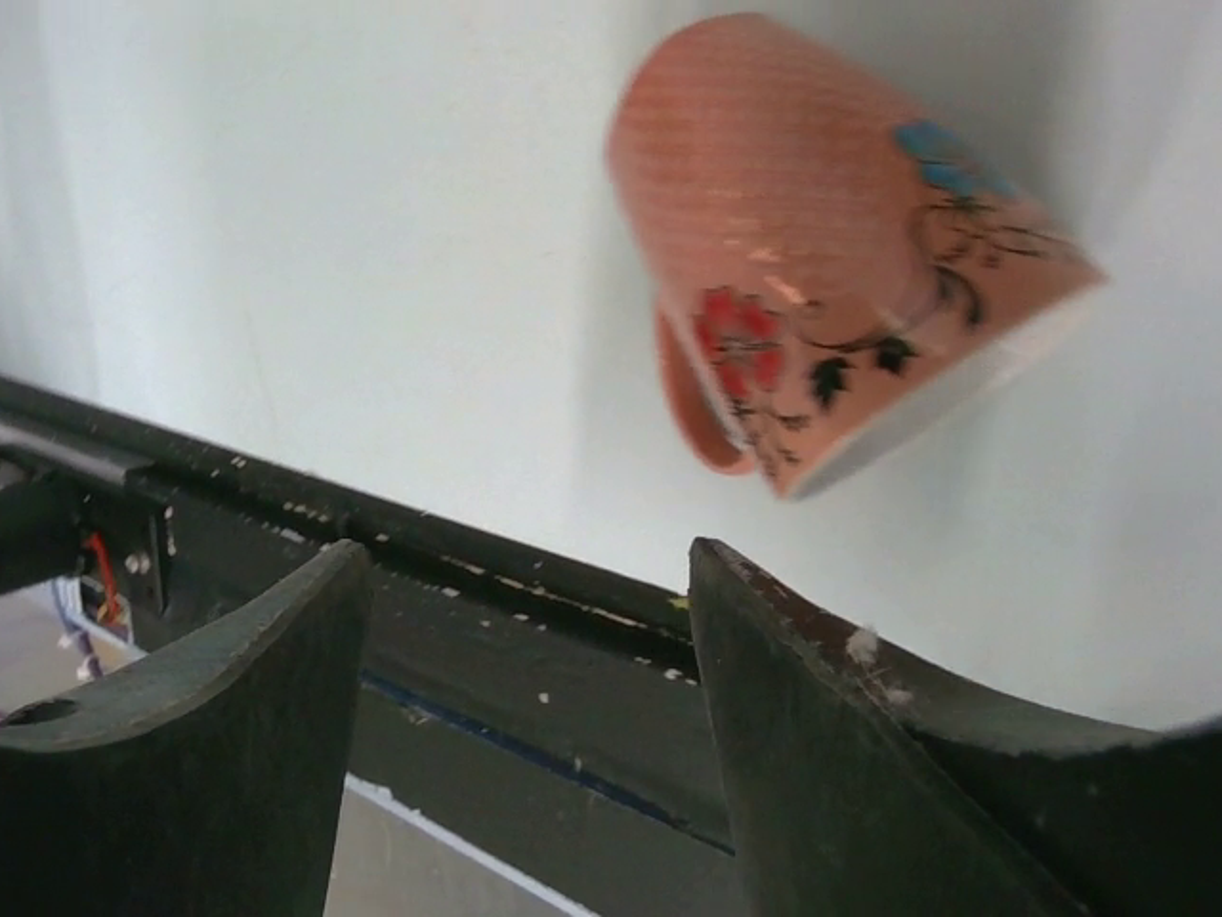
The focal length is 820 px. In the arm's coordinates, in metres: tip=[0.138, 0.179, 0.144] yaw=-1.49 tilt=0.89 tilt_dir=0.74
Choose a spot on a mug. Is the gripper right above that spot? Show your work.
Mug: pixel (871, 276)
Where the gripper would land: (788, 444)
Offset right in the picture ≈ 0.041 m
Offset up in the picture ≈ 0.050 m
Picture right, in the arm's axes = (cos(yaw), sin(yaw)) = (cos(-1.49), sin(-1.49)) = (0.081, -0.997)
Picture up, in the arm's axes = (-sin(yaw), cos(yaw)) = (0.997, 0.081)
Move = offset right × picture right + offset up × picture up = 0.041 × (0.081, -0.997) + 0.050 × (0.997, 0.081) = (0.053, -0.037) m
Goal = tip + move = (0.138, 0.179) + (0.053, -0.037) = (0.191, 0.142) m
Length of the move = √(0.053² + (-0.037)²) = 0.065 m
Lined up (within 0.02 m)? 0.065 ≥ 0.02, so no
